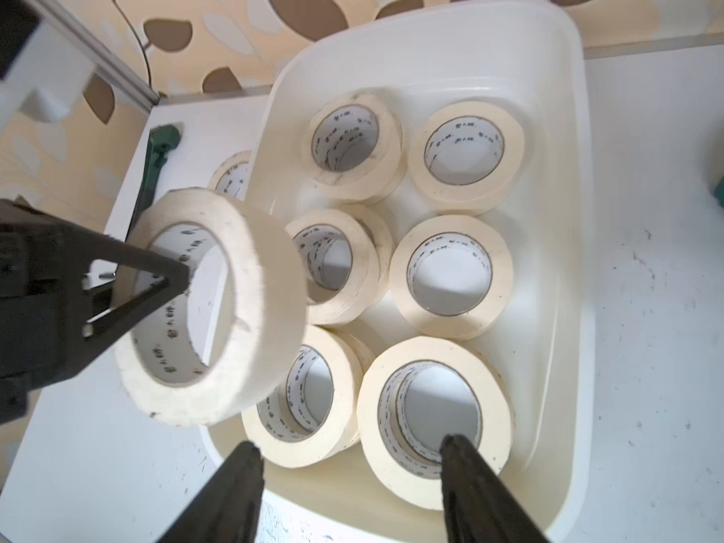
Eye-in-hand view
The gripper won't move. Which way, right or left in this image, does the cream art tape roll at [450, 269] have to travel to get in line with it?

left

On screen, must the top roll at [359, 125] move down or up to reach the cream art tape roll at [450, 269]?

down

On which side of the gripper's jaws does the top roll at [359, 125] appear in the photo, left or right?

right

